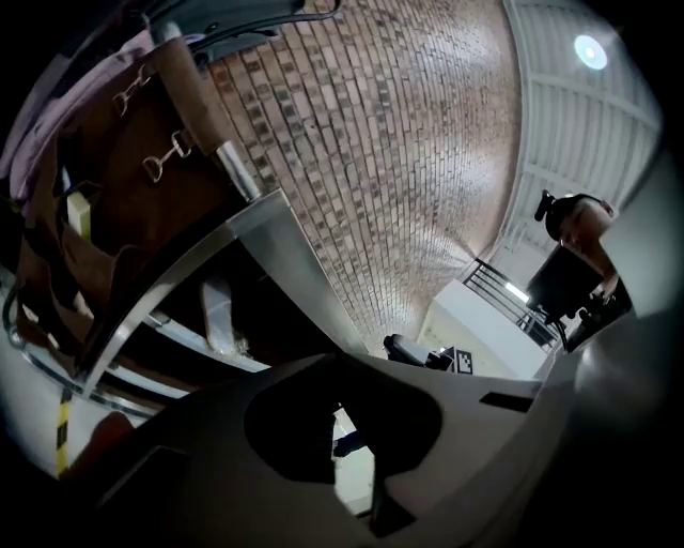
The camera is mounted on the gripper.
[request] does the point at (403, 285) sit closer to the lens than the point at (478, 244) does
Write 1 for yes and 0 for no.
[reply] 1
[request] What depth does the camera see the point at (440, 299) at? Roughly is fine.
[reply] 8ft
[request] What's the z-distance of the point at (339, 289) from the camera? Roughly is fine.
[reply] 4ft
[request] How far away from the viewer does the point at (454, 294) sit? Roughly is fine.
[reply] 8ft
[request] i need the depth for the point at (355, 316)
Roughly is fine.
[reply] 5ft
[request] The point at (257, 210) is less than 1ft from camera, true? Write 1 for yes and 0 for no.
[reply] 1
